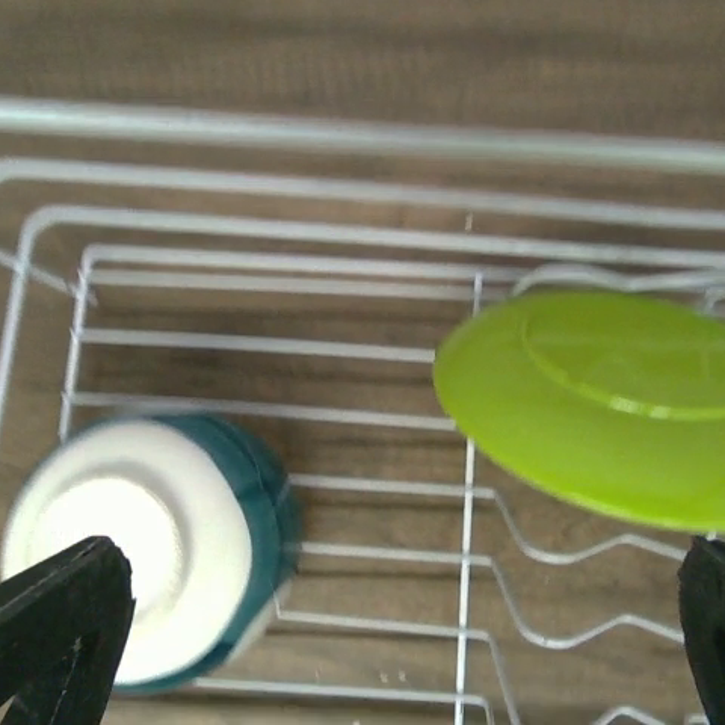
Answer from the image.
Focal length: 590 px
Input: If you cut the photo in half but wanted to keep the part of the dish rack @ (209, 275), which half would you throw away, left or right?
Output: Right.
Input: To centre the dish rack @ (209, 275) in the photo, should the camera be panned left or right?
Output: Left.
